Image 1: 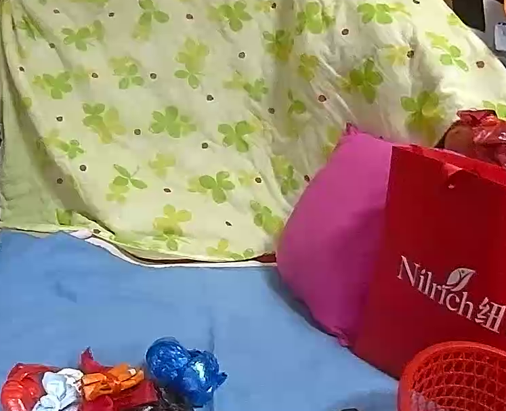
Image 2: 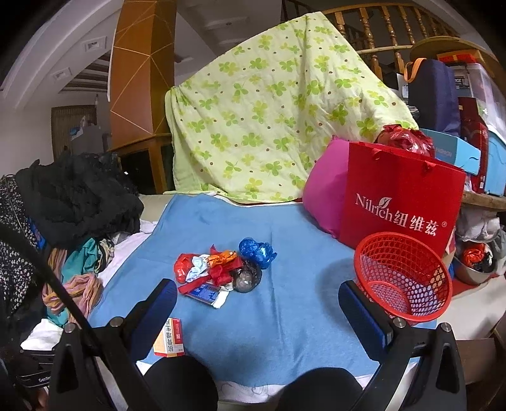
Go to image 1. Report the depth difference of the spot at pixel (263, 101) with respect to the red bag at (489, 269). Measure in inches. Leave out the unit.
31
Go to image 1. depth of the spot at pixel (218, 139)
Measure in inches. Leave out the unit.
48
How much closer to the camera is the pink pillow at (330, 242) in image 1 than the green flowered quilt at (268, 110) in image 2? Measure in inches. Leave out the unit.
14
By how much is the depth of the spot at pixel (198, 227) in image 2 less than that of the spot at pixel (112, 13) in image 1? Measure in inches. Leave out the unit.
13
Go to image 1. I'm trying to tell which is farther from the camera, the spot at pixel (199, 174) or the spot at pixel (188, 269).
spot at pixel (199, 174)
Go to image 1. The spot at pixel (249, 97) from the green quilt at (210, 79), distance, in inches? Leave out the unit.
5
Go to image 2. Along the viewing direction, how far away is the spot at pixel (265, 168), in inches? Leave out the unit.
45
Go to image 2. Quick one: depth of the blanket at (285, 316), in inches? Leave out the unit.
15
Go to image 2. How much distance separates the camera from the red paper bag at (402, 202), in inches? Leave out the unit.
14
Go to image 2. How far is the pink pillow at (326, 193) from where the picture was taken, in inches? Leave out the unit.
26
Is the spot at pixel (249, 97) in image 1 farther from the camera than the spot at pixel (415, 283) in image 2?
Yes
